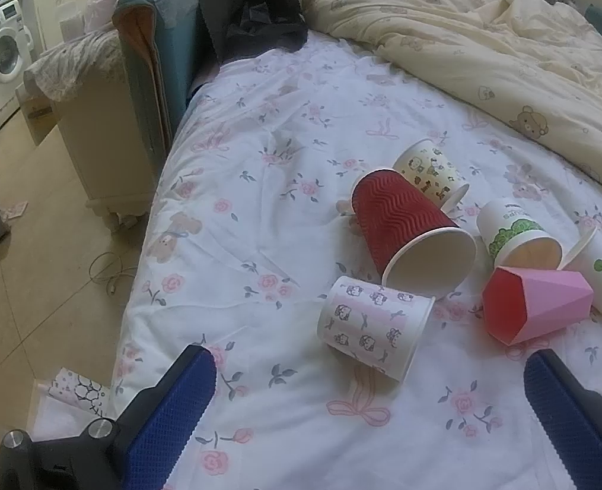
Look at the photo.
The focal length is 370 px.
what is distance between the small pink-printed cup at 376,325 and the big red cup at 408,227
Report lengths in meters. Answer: The distance is about 0.085 m.
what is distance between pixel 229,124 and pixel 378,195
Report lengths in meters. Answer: The distance is about 0.266 m.
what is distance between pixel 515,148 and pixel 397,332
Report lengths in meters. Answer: The distance is about 0.419 m.
